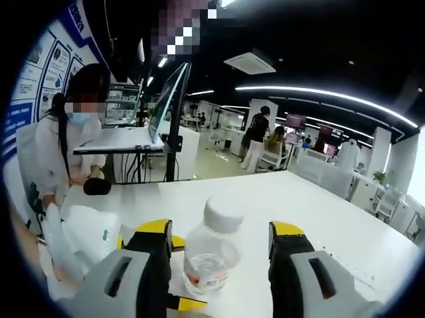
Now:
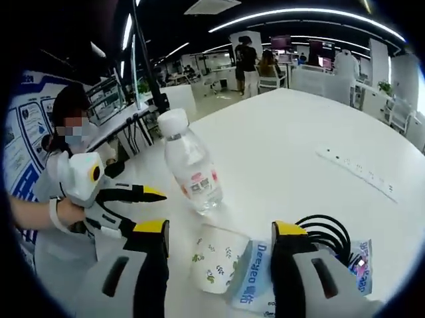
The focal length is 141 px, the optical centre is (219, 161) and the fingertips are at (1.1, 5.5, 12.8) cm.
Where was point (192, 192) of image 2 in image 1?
[205, 284]
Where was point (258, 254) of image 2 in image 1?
out of view
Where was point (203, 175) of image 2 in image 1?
[226, 275]
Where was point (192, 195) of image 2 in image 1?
[203, 286]
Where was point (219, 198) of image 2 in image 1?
[219, 288]
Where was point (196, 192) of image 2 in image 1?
[209, 285]
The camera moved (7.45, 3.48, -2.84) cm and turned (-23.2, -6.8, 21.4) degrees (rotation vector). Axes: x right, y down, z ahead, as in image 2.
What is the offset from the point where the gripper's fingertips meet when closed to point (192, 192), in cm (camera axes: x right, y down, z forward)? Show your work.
In image 1: (205, 284)
Lens distortion: too large to triangulate
Depth by eye ≈ 17.4 cm
Right of the camera ≈ -3.4 cm
Down from the camera ≈ 4.0 cm
Offset = (right, down, depth) − fingertips = (-3.4, 4.0, 17.4) − (1.1, 5.5, 12.8) = (-4.5, -1.5, 4.6) cm
Would closing now pinch that exact spot? no
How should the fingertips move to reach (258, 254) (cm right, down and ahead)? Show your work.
In image 1: out of view, so can't triangulate
Depth by eye ≈ 14.8 cm
Right of the camera ≈ 5.1 cm
Down from the camera ≈ 12.2 cm
Offset = (right, down, depth) − fingertips = (5.1, 12.2, 14.8) − (1.1, 5.5, 12.8) = (4.0, 6.7, 2.0) cm
Would closing now pinch that exact spot? no
